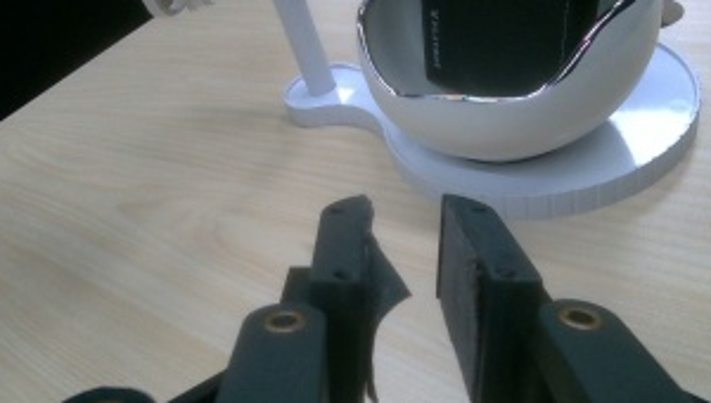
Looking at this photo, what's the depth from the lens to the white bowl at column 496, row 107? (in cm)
Around 20.3 cm
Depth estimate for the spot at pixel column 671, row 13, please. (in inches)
Around 13.4 in
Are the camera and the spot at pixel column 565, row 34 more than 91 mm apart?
Yes
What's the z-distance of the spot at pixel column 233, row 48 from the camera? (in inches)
Around 19.7 in
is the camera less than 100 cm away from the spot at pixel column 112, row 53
Yes
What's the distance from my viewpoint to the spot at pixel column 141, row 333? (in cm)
Around 26.2 cm
